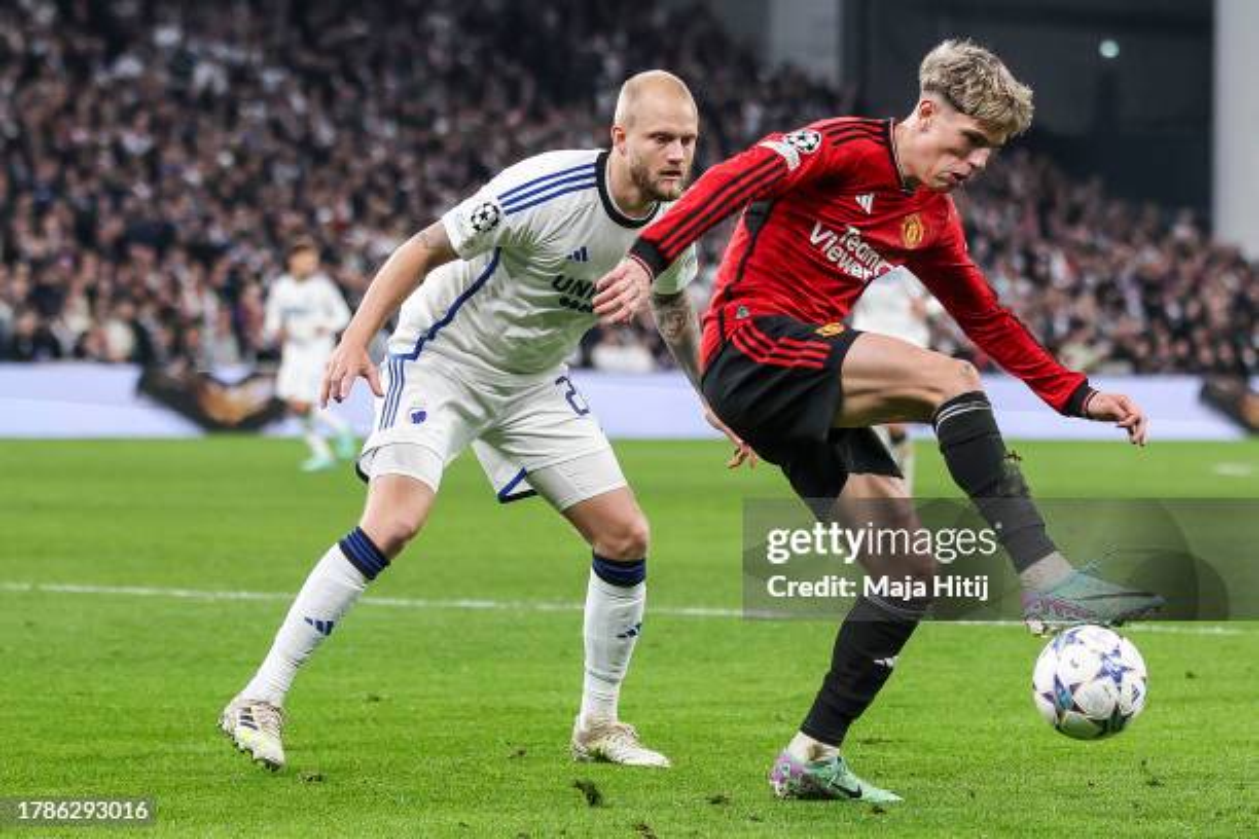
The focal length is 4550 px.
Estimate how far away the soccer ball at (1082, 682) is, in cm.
1203.9
